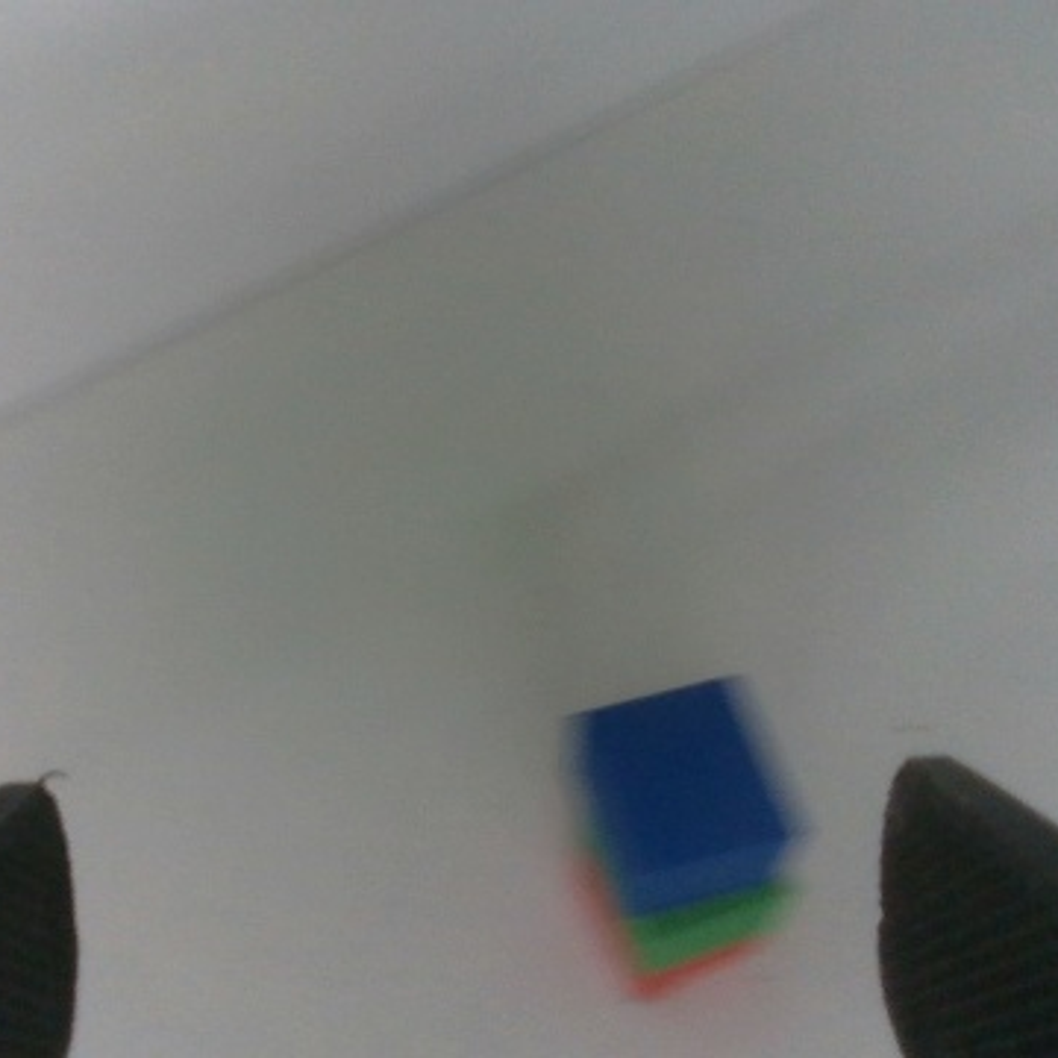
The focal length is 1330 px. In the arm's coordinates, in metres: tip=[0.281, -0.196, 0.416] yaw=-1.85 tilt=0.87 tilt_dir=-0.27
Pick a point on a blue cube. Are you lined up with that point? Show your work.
Blue cube: pixel (683, 794)
Going straight down, the gripper lands: below the picture
Gap right in the picture ≈ 0.062 m
Gap up in the picture ≈ 0.085 m
Picture right, in the arm's axes = (cos(yaw), sin(yaw)) = (cos(-1.85), sin(-1.85)) = (-0.276, -0.961)
Picture up, in the arm's axes = (-sin(yaw), cos(yaw)) = (0.961, -0.276)
Move = gap right * picture right + gap up * picture up = 0.062 * (-0.276, -0.961) + 0.085 * (0.961, -0.276) = (0.065, -0.083) m
Target = tip + move = (0.281, -0.196) + (0.065, -0.083) = (0.346, -0.279) m
Distance to move = sqrt(0.065^2 + (-0.083)^2) = 0.105 m
Lined up (within 0.02 m)? 0.105 >= 0.02, so no
